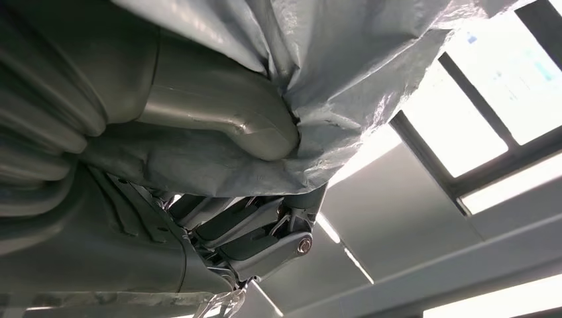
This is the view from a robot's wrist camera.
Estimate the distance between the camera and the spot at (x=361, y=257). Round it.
2.9m
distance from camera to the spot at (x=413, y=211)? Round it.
2.6m
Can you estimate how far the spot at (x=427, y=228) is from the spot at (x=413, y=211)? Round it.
0.2m
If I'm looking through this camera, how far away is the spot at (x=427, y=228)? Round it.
2.6m
